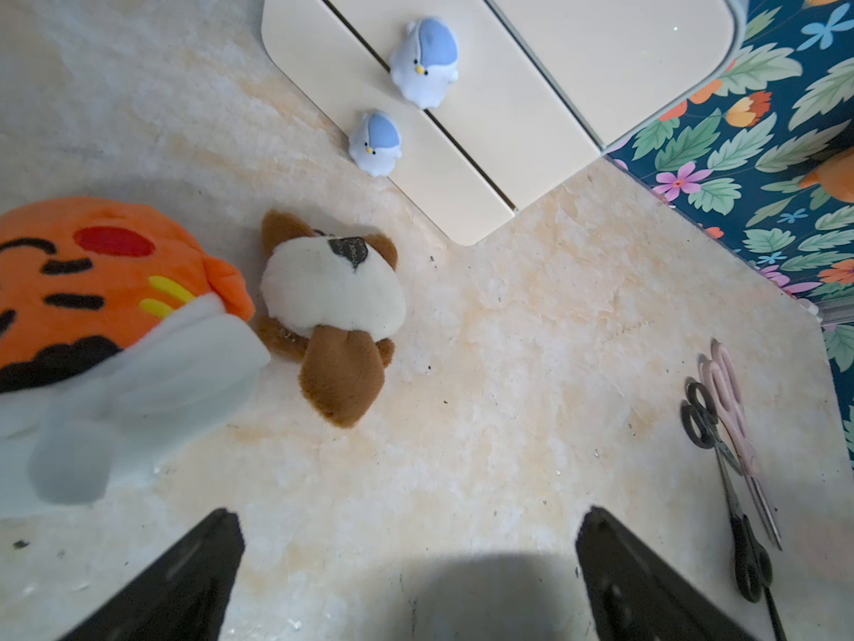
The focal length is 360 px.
Prompt: Determine the left-right offset of the brown-and-white plush near (331, 286) from the fingertips.
Response: 1.6 inches to the left, roughly.

Prompt: How far left/right must the TCP travel to sit in line with the brown plush near (341, 359)?
Response: Looks like 1.3 inches to the left.

Prompt: The orange plush near (78, 303) is on the left or the right of the end effector?
Response: I'm going with left.

